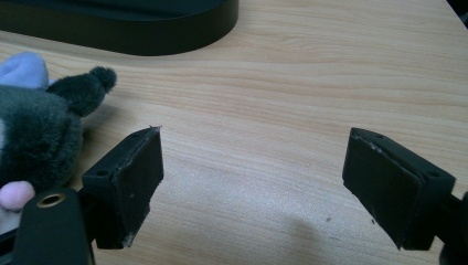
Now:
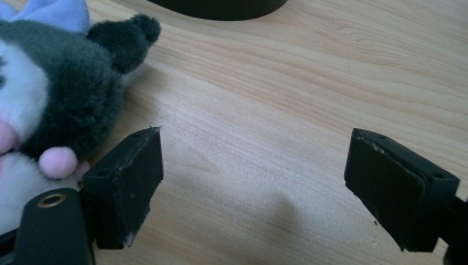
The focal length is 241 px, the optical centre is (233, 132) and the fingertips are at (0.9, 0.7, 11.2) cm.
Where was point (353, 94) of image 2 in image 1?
[300, 91]
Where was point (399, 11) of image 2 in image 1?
[339, 17]
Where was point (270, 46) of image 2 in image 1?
[219, 66]
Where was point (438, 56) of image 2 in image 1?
[382, 46]
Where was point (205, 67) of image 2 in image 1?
[159, 94]
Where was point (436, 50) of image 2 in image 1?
[379, 41]
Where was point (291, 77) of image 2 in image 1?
[239, 88]
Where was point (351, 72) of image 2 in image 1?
[296, 73]
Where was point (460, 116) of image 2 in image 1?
[409, 92]
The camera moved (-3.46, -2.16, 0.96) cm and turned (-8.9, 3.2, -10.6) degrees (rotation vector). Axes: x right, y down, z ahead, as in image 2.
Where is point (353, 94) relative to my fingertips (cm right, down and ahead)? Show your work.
In image 1: (300, 91)
Lens distortion: small
With the camera's turn undone = (300, 91) rotated by (8.9, -3.2, 10.6) degrees = (298, 65)
Disparity in x = 298 - 353 = -55 px
Pixels from centre = 298 - 233 = 65 px
Depth = (focal length * move right - pixels from centre * move ahead) / disparity = (241 * (-3.46) - 65 * 0.96) / (-55) = (-833.86 - 62.4) / (-55) = -896.26 / (-55) = 16.3 cm
Right of the camera = (x - centre x) * depth / focal length = (353 - 233) * 16.3 / 241 = 8.1 cm
Down from the camera = (y - centre y) * depth / focal length = (94 - 132) * 16.3 / 241 = -2.6 cm
From the fingertips = (right, down, depth) - fingertips = (8.1, -2.6, 16.3) - (0.9, 0.7, 11.2) = (7.2, -3.3, 5.1) cm
Would the fingertips close on that exact spot? no
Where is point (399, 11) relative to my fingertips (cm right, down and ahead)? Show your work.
In image 1: (339, 17)
Lens distortion: small
With the camera's turn undone = (339, 17) rotated by (8.9, -3.2, 10.6) degrees = (355, -6)
Disparity in x = 355 - 399 = -44 px
Pixels from centre = 355 - 233 = 122 px
Depth = (focal length * move right - pixels from centre * move ahead) / disparity = (241 * (-3.46) - 122 * 0.96) / (-44) = (-833.86 - 117.12) / (-44) = -950.98 / (-44) = 21.6 cm
Right of the camera: about 15.0 cm
Down from the camera: about -11.0 cm
From the fingertips = (right, down, depth) - fingertips = (15.0, -11.0, 21.6) - (0.9, 0.7, 11.2) = (14.1, -11.7, 10.4) cm
Would the fingertips close on that exact spot? no
